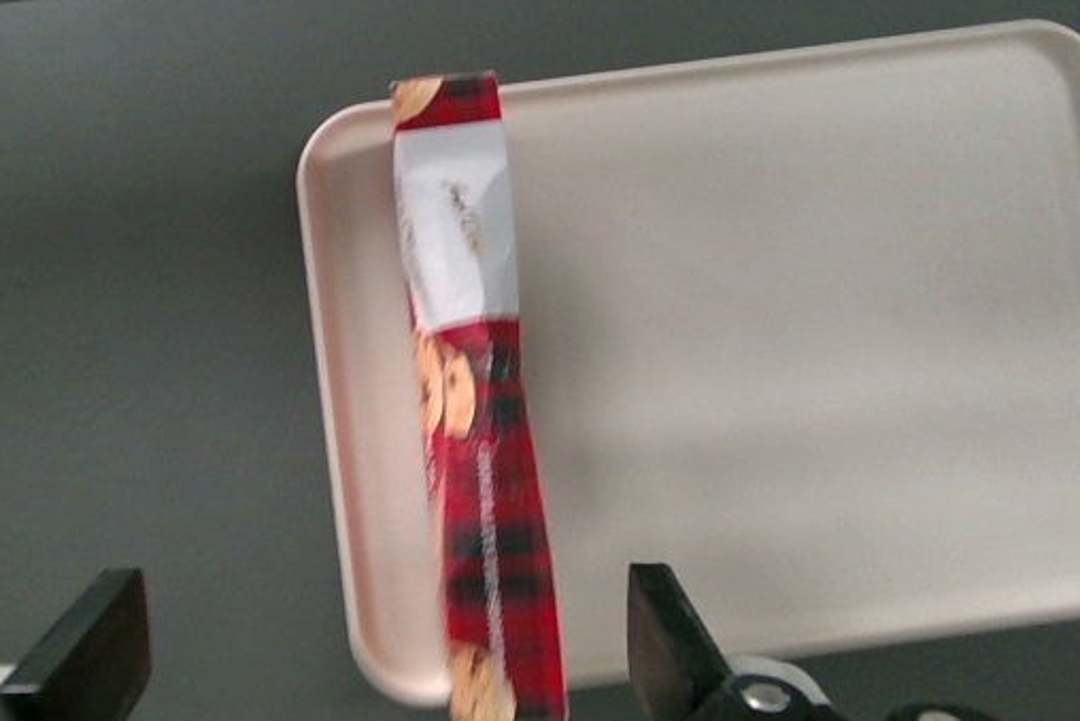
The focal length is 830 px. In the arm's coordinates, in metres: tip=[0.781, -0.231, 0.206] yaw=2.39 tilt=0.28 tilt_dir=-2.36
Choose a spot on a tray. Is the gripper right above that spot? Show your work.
Tray: pixel (815, 271)
Going straight down, the gripper lands at: (407, 478)
Offset right in the image ≈ 0.181 m
Offset up in the image ≈ 0.088 m
Image right, in the arm's axes = (cos(yaw), sin(yaw)) = (cos(2.39), sin(2.39)) = (-0.731, 0.683)
Image up, in the arm's axes = (-sin(yaw), cos(yaw)) = (-0.683, -0.731)
Move = offset right × image right + offset up × image up = 0.181 × (-0.731, 0.683) + 0.088 × (-0.683, -0.731) = (-0.192, 0.059) m
New position = tip + move = (0.781, -0.231) + (-0.192, 0.059) = (0.589, -0.172) m
Distance to move = √((-0.192)² + 0.059²) = 0.201 m
Lined up (within 0.02 m)? 0.201 ≥ 0.02, so no
